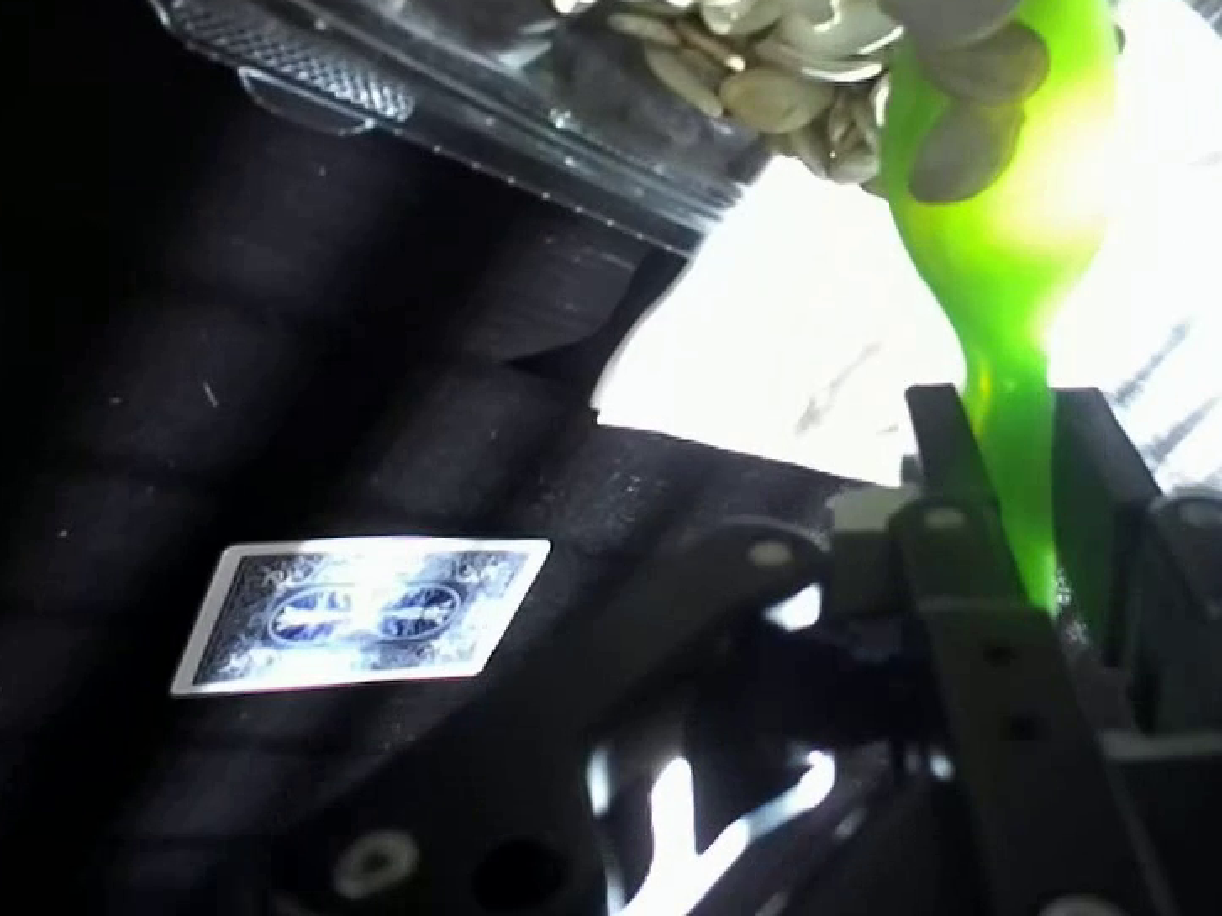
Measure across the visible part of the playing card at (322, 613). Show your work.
Physical size ≈ 9.4 cm
Opposite edges: (196, 622), (523, 601)
Size in pixels = √((523 − 196)² + (622 − 601)²) = 328 px
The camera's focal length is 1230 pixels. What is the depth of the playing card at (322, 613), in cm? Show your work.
Depth = focal length × physical size / size in pixels = 1230 × 9.4 / 328 = 35.2 cm
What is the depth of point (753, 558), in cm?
11.7
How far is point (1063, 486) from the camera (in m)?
0.15
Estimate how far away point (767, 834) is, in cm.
11.6
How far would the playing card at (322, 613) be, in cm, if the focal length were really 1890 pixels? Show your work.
Depth = focal length × physical size / size in pixels = 1890 × 9.4 / 328 = 54.2 cm
